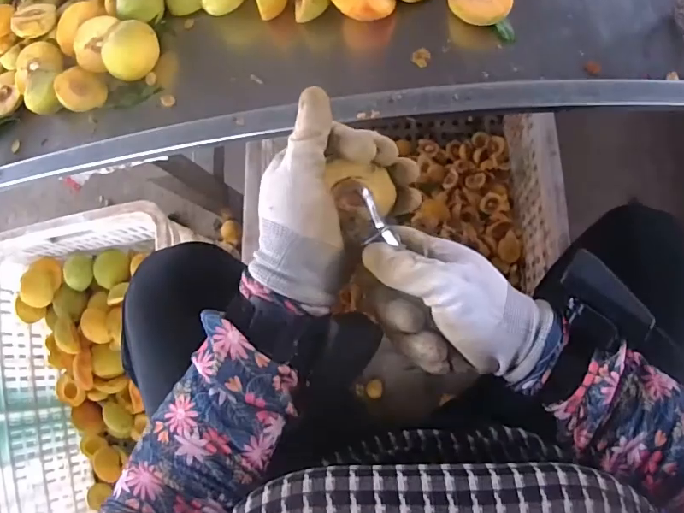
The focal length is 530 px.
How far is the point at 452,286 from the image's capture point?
30.1 centimetres

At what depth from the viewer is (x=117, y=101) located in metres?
0.499

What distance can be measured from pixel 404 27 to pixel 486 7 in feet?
0.289

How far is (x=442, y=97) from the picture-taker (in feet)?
1.283

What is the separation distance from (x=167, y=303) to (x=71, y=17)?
0.343m

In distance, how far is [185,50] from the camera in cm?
52.3

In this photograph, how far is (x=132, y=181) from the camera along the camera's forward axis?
38.36 inches

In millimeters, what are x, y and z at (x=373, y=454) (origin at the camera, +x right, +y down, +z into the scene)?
(27, 157, 398)

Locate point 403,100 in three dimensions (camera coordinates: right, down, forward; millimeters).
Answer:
(48, -121, 395)

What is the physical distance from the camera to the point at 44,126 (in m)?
0.521

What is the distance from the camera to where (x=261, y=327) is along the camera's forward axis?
0.323 metres

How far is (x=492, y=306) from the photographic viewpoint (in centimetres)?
30.3

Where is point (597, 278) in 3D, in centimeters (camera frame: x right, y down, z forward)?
(16.3, 1.3, 30.8)

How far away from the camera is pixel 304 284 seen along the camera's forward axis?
0.331 metres
